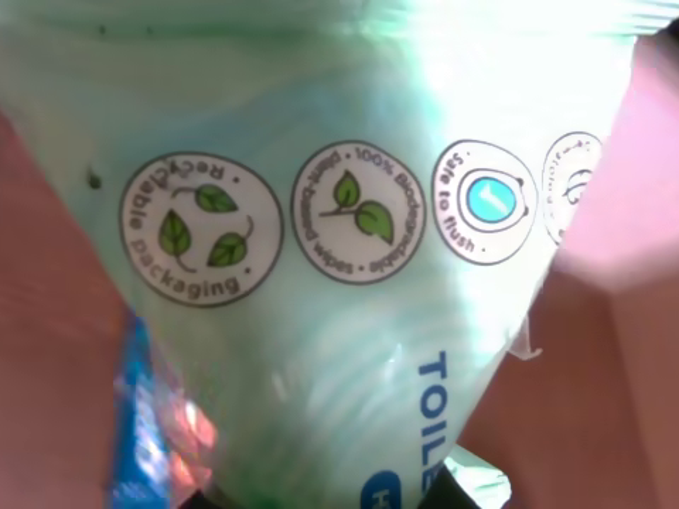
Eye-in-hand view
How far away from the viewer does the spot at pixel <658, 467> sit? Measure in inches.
Maybe 35.3 inches.
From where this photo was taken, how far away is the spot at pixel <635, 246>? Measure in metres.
The spot at pixel <635, 246> sits about 1.011 metres away.
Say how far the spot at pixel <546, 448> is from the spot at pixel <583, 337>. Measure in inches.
About 10.9 inches.
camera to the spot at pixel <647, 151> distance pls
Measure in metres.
About 0.734 metres.
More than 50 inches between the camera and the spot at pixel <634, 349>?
No.
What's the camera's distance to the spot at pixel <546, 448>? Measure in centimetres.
Roughly 74.8 centimetres.
